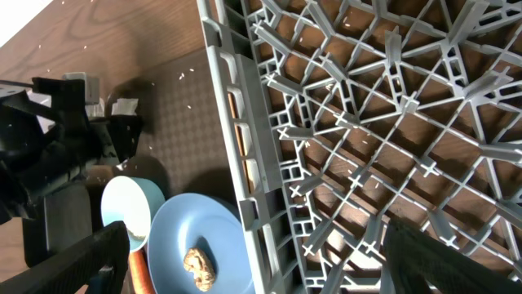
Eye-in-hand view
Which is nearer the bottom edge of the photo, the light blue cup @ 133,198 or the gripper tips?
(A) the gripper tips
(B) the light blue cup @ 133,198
A
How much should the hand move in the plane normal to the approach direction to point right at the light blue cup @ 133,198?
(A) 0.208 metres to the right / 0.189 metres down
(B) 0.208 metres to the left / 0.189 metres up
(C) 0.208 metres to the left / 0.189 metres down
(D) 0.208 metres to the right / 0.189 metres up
C
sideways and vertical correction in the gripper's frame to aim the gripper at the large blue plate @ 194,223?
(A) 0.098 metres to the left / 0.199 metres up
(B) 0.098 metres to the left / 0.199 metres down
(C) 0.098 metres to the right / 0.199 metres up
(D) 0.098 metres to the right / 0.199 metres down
B
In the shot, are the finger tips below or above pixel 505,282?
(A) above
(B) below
A
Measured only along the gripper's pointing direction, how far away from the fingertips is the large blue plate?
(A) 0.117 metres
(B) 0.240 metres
B
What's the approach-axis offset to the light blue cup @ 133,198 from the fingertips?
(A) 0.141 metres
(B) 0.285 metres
B
